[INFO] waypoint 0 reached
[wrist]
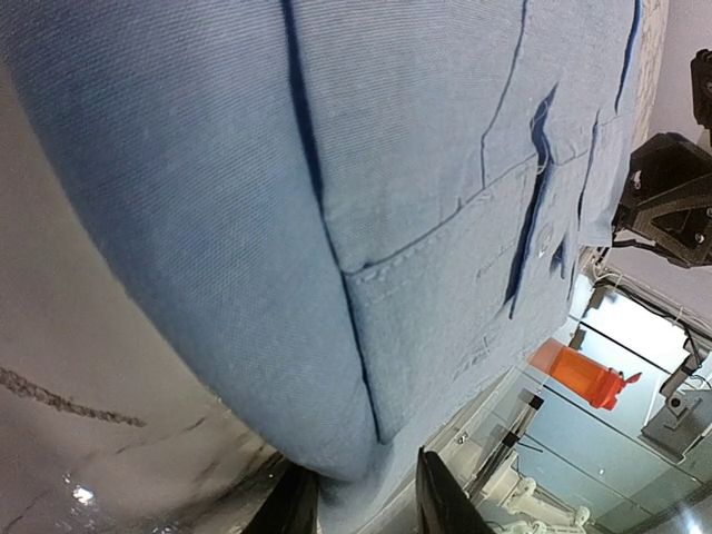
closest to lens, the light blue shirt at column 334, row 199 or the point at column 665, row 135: The light blue shirt at column 334, row 199
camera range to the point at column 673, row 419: 0.63m
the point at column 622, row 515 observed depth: 2.69m
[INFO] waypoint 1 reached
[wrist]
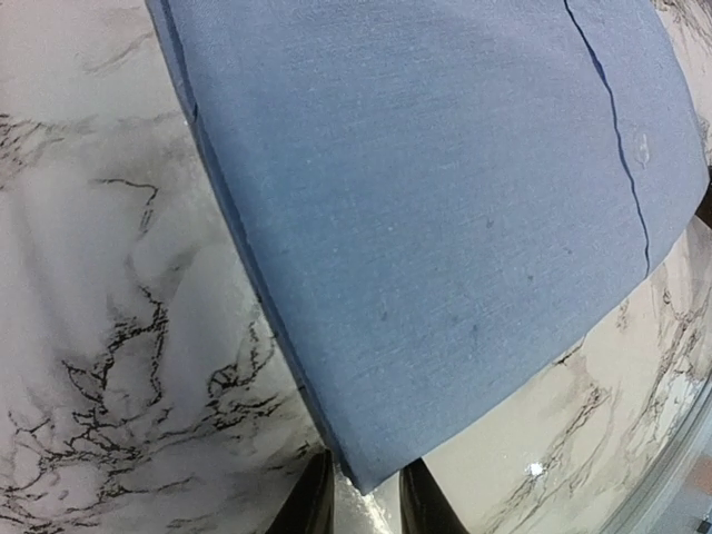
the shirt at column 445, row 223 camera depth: 0.10m
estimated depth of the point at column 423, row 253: 0.10m
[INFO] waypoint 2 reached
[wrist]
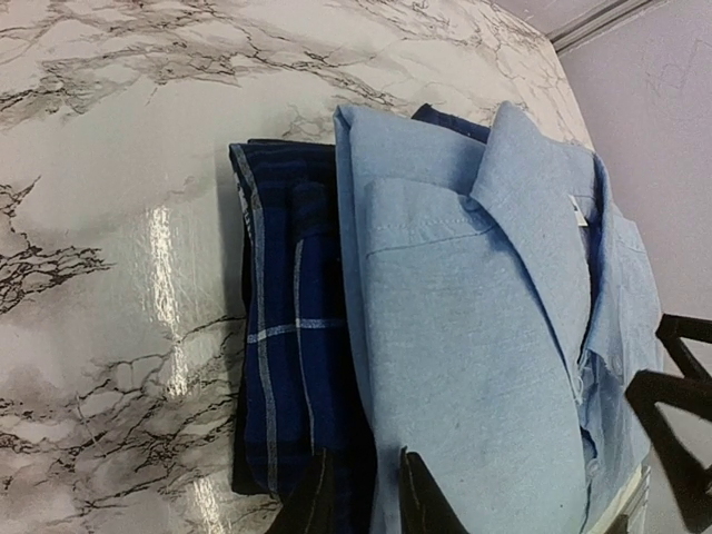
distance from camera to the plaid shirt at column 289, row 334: 0.13m
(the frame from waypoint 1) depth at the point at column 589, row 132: 0.13m
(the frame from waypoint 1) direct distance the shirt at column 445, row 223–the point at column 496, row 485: 0.10m
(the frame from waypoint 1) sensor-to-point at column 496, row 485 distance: 0.12m
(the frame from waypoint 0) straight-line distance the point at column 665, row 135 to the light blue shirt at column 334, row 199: 0.30m
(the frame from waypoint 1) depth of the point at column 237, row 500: 0.09m
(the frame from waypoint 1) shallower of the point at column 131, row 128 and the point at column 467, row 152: The point at column 131, row 128
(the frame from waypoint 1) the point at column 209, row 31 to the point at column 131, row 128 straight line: 0.03m
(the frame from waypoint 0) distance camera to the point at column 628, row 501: 2.62m
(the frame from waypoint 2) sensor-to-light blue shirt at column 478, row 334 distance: 0.12m
